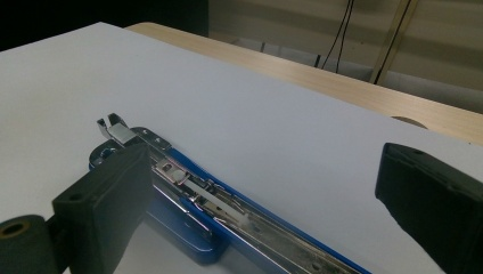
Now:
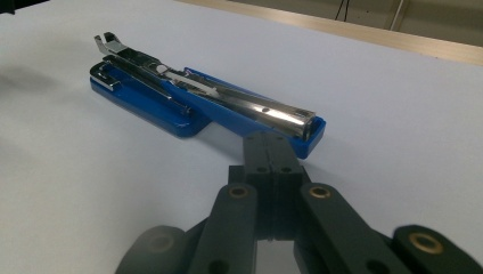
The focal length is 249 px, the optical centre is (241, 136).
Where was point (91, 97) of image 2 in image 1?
hidden
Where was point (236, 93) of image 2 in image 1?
[274, 228]
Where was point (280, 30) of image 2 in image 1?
[297, 96]
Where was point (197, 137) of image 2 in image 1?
[220, 263]
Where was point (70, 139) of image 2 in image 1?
hidden
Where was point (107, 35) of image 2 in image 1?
[111, 117]
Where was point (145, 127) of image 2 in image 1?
[156, 243]
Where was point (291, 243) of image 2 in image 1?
out of view
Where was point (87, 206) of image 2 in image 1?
out of view
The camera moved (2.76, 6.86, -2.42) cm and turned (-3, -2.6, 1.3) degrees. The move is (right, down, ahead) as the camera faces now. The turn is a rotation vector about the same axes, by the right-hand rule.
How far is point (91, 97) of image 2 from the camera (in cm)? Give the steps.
Match in image 1: hidden, so can't triangulate
Depth ~ 22.1 cm
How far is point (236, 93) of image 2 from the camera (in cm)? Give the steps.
Match in image 1: (274, 228)
Lens distortion: small
Without the rotation = (274, 228) rotated by (3, 2.6, -1.3) degrees = (287, 213)
Parallax in y = 213 - 93 = 120 px
Pixels from centre = 213 - 136 = 77 px
Depth = (focal length * move down - pixels from centre * move ahead) / parallax = (249 * 6.86 - 77 * (-2.42)) / 120 = (1708.14 - (-186.34)) / 120 = 1894.48 / 120 = 15.8 cm
